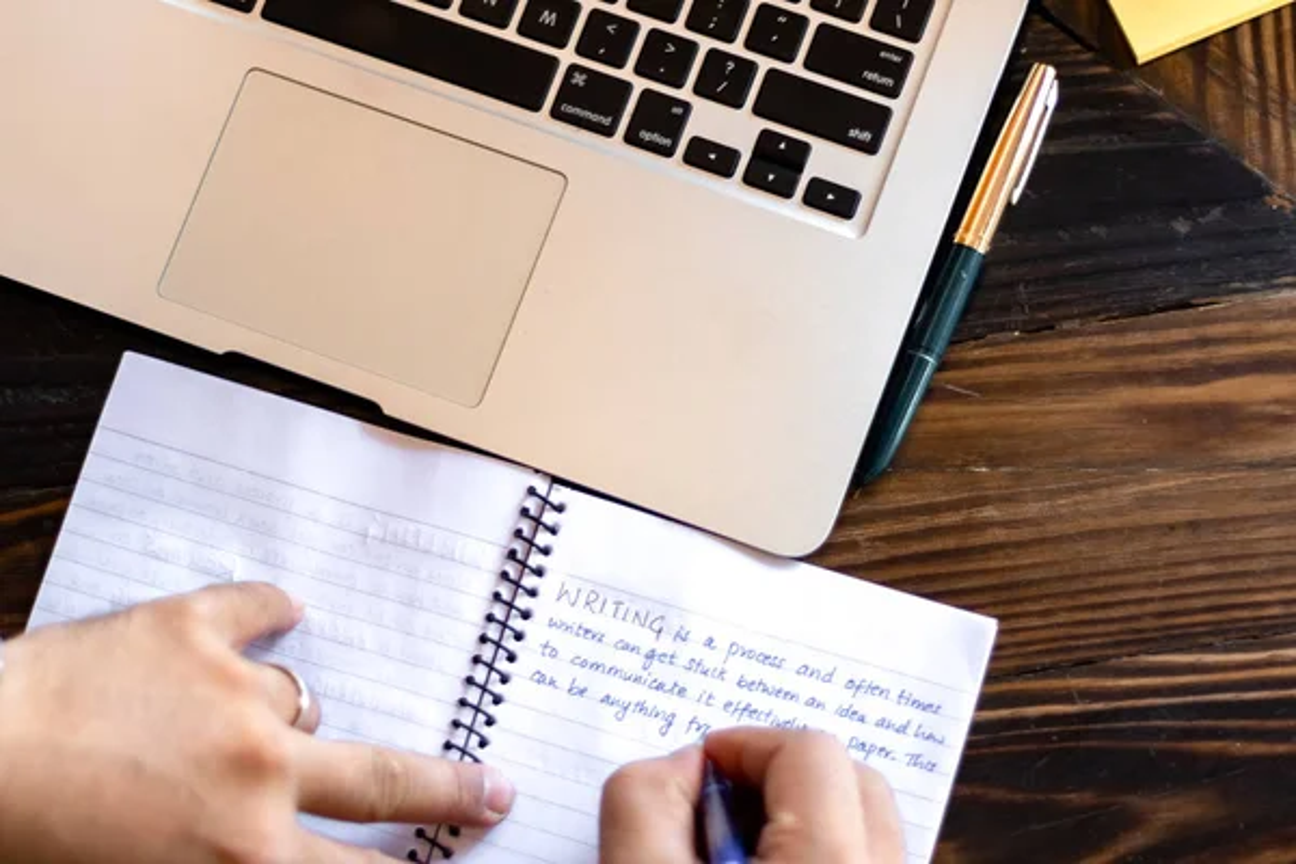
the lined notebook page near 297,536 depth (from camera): 656 millimetres
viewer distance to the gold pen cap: 653 millimetres
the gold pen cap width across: 14 millimetres
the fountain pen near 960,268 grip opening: 10 millimetres
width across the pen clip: 4 millimetres
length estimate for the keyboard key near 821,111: 40 millimetres
